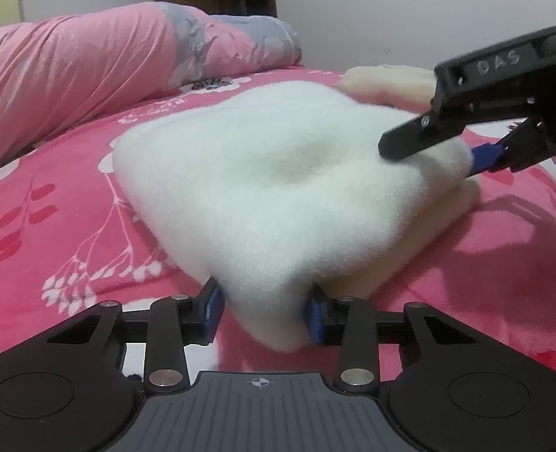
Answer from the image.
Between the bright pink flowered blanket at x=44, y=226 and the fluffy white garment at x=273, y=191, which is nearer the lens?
the fluffy white garment
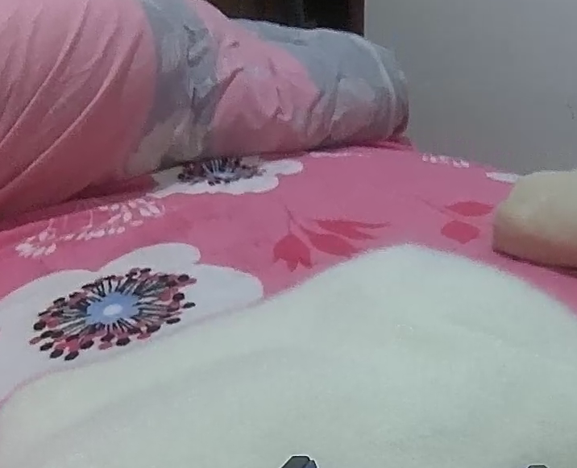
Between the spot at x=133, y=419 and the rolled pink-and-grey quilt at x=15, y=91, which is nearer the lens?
the spot at x=133, y=419
